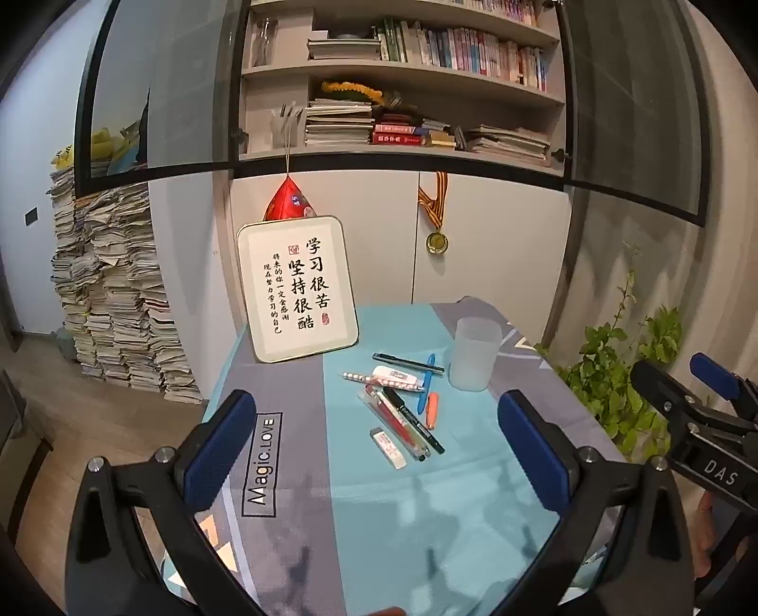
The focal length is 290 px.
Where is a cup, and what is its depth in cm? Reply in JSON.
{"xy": [469, 371], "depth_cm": 40.4}
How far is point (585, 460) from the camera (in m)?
0.060
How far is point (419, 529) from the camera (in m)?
0.230
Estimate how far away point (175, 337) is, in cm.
87.9
